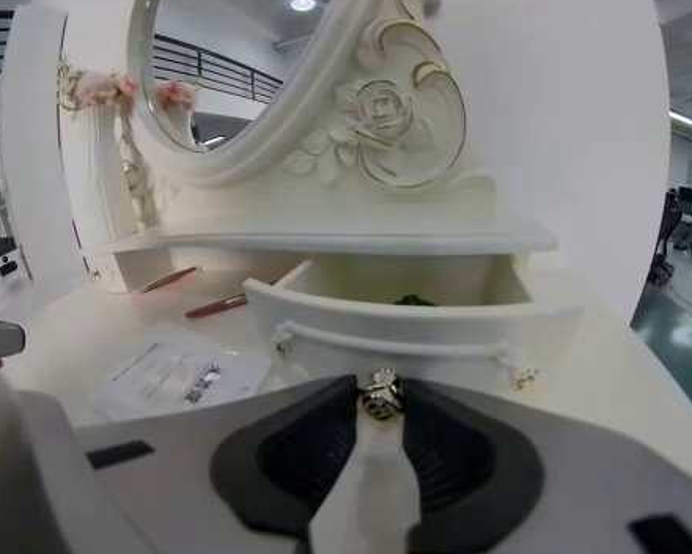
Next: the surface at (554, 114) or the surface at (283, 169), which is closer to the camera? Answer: surface at (554, 114)
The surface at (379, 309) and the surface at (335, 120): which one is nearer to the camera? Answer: surface at (379, 309)
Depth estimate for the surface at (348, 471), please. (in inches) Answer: 4.0
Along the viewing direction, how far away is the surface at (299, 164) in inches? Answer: 10.7
